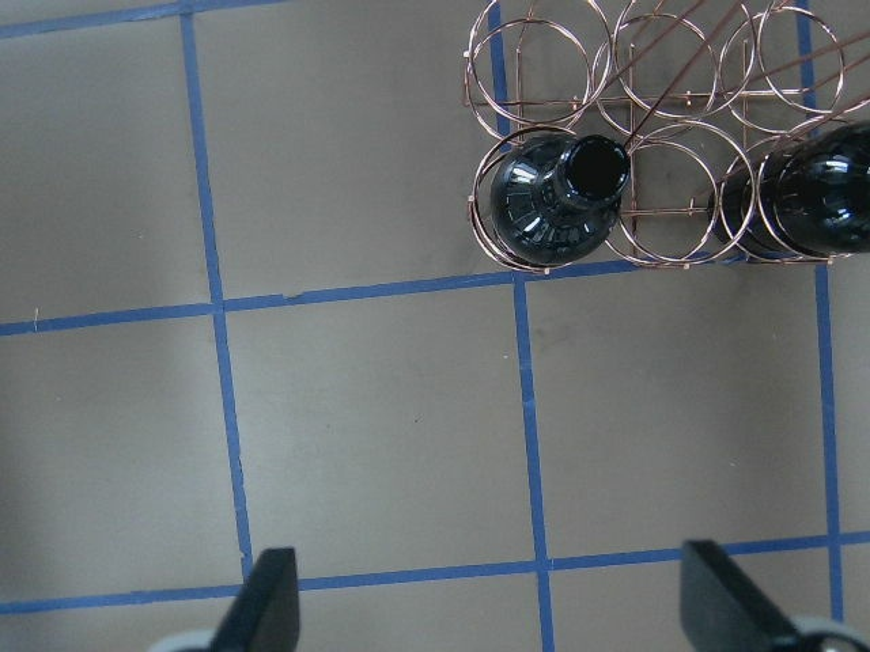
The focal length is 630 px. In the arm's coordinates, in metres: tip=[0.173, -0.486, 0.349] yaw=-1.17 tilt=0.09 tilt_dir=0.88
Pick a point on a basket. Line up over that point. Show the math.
Basket: at (653, 80)
Where the gripper would land: (472, 391)
Gap right in the image ~ 0.143 m
Gap up in the image ~ 0.242 m
Image right, in the arm's axes = (cos(yaw), sin(yaw)) = (cos(-1.17), sin(-1.17)) = (0.390, -0.921)
Image up, in the arm's axes = (-sin(yaw), cos(yaw)) = (0.921, 0.390)
Move = gap right * image right + gap up * image up = 0.143 * (0.390, -0.921) + 0.242 * (0.921, 0.390) = (0.279, -0.037) m
Target = tip + move = (0.173, -0.486) + (0.279, -0.037) = (0.452, -0.523) m
Distance to move = sqrt(0.279**2 + (-0.037)**2) = 0.281 m
Lined up before moving (within 0.02 m)? 0.281 >= 0.02, so no
